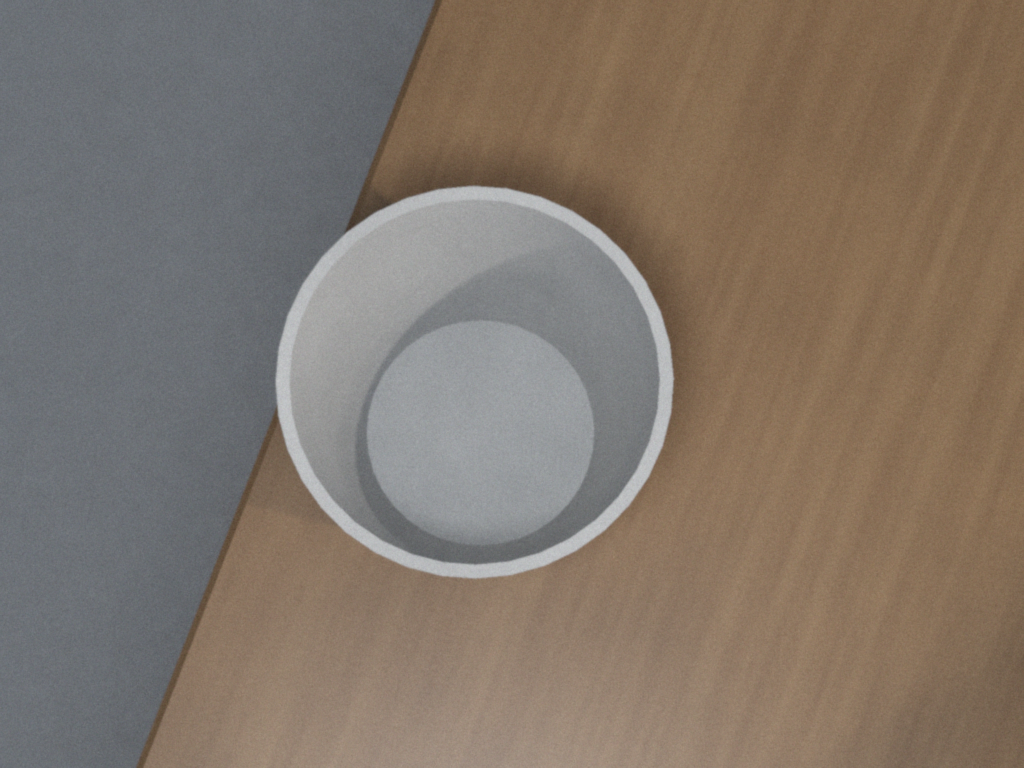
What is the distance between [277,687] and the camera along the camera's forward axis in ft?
2.611

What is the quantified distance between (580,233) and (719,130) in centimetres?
9.9

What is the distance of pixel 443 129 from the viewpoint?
819 millimetres

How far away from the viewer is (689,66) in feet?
2.694

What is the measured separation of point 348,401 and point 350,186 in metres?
0.906

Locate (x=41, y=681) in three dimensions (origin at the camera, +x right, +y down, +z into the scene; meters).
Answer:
(-0.238, 0.151, 1.639)

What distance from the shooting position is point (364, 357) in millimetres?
784

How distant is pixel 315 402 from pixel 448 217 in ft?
0.174

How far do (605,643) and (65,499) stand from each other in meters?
0.893

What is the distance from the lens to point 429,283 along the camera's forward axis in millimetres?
777

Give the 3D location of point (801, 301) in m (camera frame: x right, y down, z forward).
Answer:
(0.072, -0.021, 0.811)

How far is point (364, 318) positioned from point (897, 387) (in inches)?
5.42

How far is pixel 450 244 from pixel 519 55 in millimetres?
84

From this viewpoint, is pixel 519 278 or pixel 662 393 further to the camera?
pixel 519 278

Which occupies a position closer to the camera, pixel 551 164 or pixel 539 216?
pixel 539 216

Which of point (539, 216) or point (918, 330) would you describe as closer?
point (539, 216)

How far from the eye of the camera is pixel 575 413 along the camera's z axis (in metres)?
0.802

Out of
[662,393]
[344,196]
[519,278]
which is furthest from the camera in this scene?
[344,196]

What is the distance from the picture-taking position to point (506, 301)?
2.597 ft

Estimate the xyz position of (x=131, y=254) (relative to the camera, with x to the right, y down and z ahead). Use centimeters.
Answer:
(-19.7, -6.7, 167.5)

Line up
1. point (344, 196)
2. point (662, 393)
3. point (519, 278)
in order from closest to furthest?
point (662, 393) < point (519, 278) < point (344, 196)

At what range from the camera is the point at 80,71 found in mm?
1691

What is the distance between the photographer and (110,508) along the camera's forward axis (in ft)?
5.424
